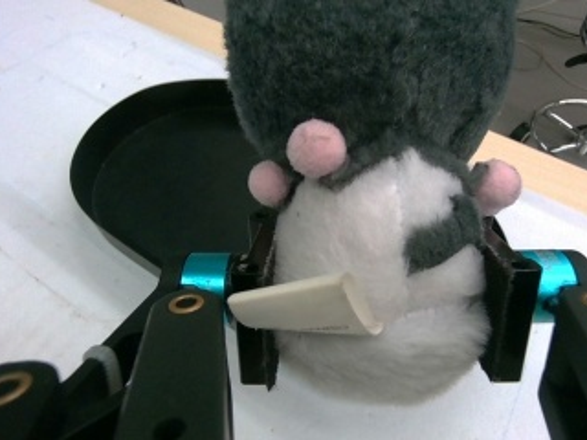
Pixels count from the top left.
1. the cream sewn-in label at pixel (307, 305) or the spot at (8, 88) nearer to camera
the cream sewn-in label at pixel (307, 305)
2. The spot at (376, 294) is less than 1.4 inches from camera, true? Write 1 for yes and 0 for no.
0
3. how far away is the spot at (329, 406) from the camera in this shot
around 8.1 inches
